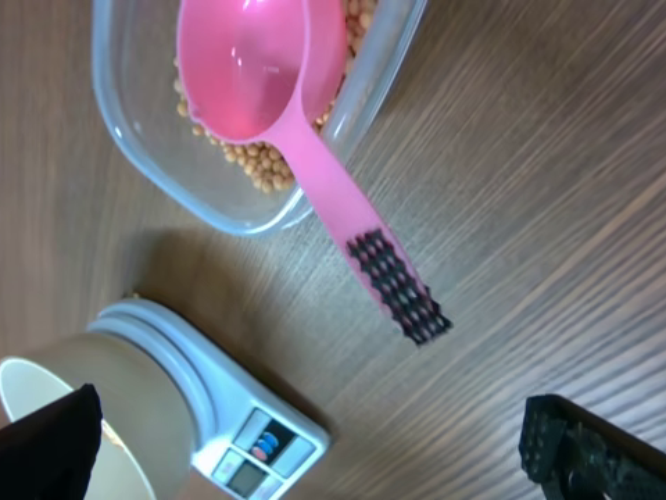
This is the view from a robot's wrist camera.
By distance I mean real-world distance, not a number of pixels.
Point <643, 281> lies at a distance from point <193, 374> of about 289 millimetres.
Weighing point <193, 374> against point <455, 295> for camera distance, the nearer is point <455, 295>.
The image puts point <45, 111> at a depth of 334 millimetres.
Taking depth into account, point <77, 329> and point <455, 295> are 406 millimetres apart.
The depth of point <131, 222> is 343 millimetres.
From the camera's viewpoint, the farther of point <77, 329> and point <366, 293> is point <77, 329>.
